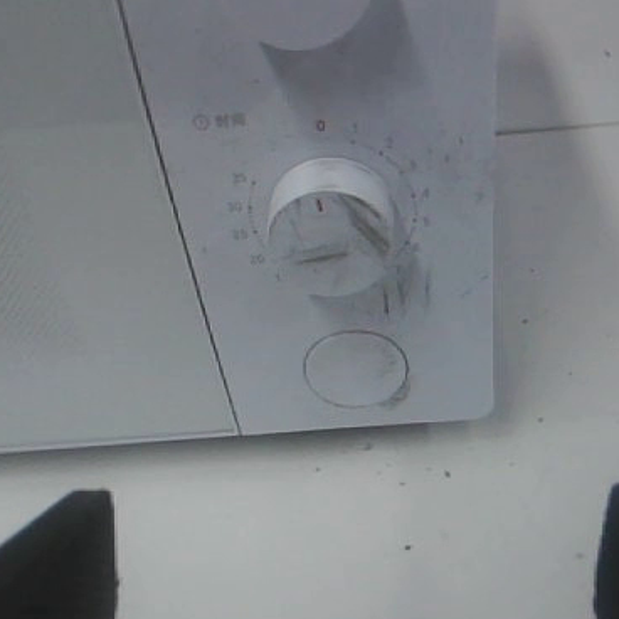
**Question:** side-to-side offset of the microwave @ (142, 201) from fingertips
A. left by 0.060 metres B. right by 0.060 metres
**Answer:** A.

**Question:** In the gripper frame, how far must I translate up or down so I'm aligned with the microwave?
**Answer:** Up by 0.019 metres.

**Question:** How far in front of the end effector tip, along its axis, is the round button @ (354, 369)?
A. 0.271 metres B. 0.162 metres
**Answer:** B.

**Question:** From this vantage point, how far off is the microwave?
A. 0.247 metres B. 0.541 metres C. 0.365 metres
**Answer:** A.

